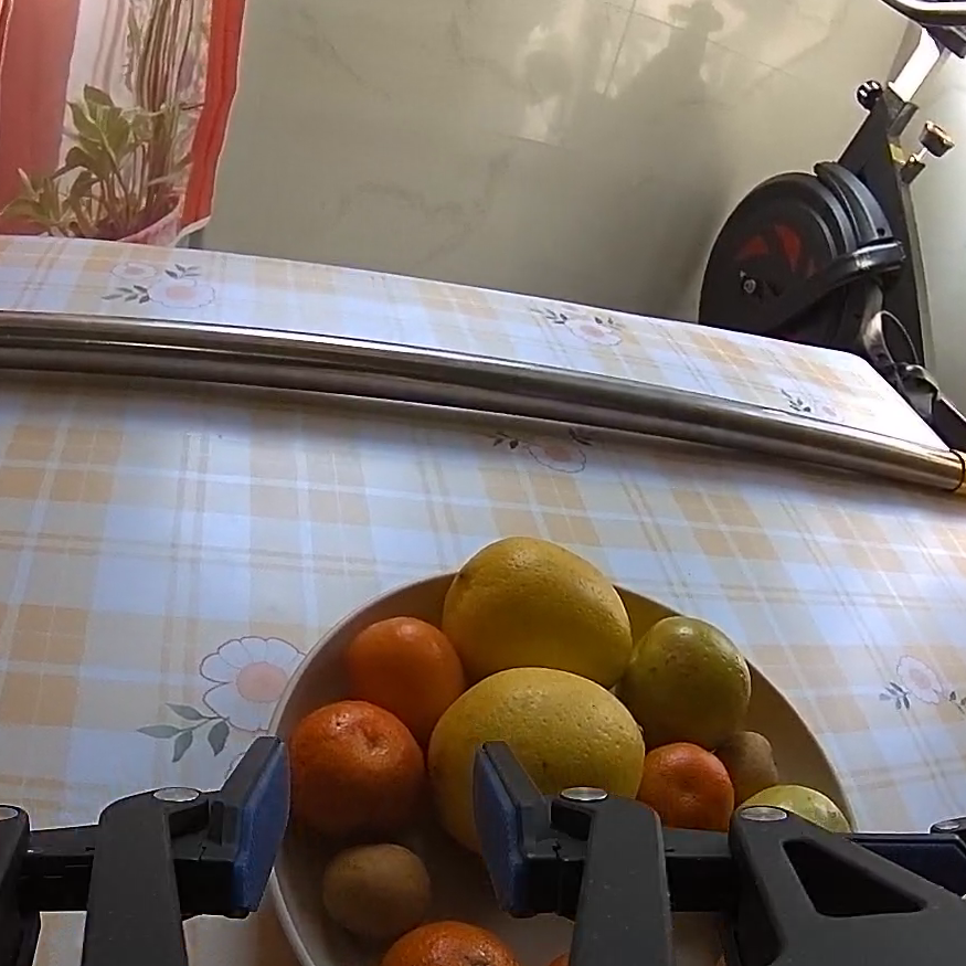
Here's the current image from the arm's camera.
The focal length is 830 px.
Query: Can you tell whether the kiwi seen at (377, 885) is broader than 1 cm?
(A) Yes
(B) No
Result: A
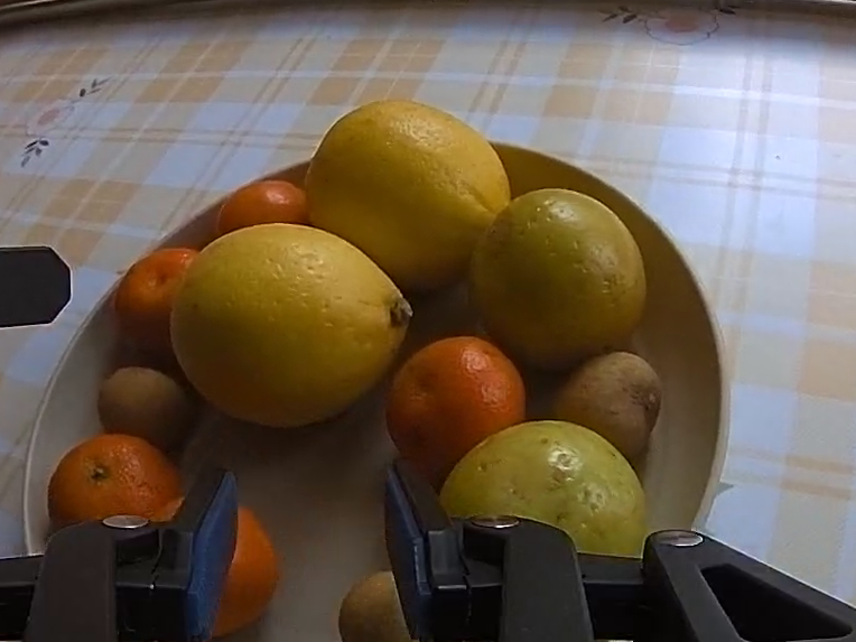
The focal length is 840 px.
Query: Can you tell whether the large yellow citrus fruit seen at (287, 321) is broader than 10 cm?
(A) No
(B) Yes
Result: A
